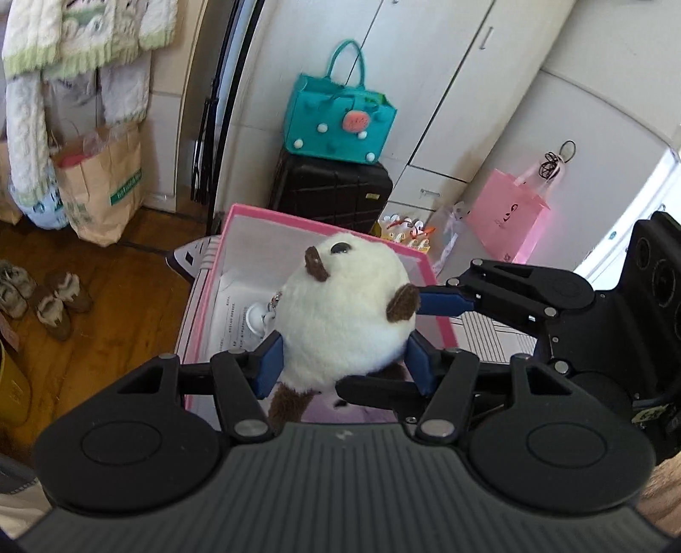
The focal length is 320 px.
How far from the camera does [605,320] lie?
0.133 m

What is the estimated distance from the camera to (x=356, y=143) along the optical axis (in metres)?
0.885

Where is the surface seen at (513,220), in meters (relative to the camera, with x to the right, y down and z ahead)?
(0.590, -0.143, 0.981)

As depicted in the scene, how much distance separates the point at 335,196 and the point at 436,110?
0.512 meters

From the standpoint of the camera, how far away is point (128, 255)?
1.001 m

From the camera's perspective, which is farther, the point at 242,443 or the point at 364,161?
the point at 364,161

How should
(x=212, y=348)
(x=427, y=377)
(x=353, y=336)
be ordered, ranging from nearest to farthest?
1. (x=427, y=377)
2. (x=353, y=336)
3. (x=212, y=348)

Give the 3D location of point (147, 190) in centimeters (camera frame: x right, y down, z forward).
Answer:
(-80.7, -29.8, 111.7)

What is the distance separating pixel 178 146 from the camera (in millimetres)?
1024

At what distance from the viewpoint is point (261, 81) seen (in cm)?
83.3

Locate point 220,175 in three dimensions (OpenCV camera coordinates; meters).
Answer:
(-0.433, -0.309, 1.044)

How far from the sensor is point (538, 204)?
880mm

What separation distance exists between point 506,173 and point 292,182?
0.833 m

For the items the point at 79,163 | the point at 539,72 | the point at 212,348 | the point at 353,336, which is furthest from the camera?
the point at 539,72

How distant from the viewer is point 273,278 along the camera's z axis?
0.336 m

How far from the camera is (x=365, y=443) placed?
52mm

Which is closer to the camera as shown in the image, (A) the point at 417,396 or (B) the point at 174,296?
(A) the point at 417,396

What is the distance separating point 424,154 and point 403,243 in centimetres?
38.3

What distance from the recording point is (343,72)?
0.868m

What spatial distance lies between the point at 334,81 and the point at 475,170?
2.398 feet

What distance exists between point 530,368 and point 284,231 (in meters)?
0.246

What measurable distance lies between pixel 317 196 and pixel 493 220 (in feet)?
2.122
